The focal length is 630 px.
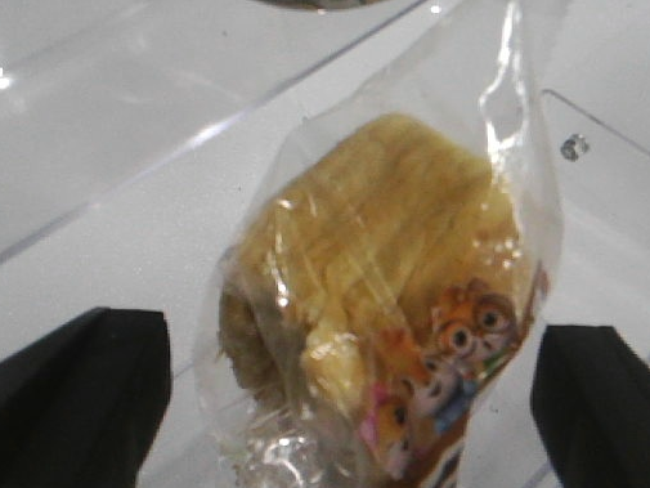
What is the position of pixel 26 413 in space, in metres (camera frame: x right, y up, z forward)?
(-0.037, -0.021, 0.081)

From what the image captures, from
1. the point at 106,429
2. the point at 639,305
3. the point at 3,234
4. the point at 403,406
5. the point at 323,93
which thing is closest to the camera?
the point at 106,429

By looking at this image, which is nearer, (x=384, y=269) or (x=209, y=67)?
(x=384, y=269)

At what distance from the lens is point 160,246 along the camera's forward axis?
13.34 inches

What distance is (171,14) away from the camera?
44.2 cm

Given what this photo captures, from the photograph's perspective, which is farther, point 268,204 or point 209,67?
point 209,67

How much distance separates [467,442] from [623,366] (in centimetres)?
19.0

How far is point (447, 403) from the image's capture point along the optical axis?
0.103 meters

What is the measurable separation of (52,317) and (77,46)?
8.09 inches

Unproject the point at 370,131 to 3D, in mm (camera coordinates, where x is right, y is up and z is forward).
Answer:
(10, 24, 136)

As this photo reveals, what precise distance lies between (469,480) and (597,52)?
27.7 cm

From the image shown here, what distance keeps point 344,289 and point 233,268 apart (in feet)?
0.085

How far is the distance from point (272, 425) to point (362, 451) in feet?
0.095

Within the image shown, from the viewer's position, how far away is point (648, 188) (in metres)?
0.331

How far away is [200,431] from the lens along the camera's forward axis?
11.12 inches

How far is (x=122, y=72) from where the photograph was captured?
41.6 centimetres

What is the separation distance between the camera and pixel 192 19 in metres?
0.437

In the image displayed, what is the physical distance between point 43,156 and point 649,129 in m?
0.353

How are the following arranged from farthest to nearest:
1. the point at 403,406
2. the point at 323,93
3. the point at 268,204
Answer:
the point at 323,93
the point at 268,204
the point at 403,406

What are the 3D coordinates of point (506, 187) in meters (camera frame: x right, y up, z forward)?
(0.035, 0.011, 0.118)

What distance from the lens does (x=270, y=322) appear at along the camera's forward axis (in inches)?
4.66

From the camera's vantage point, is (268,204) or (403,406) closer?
(403,406)

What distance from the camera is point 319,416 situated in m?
0.111
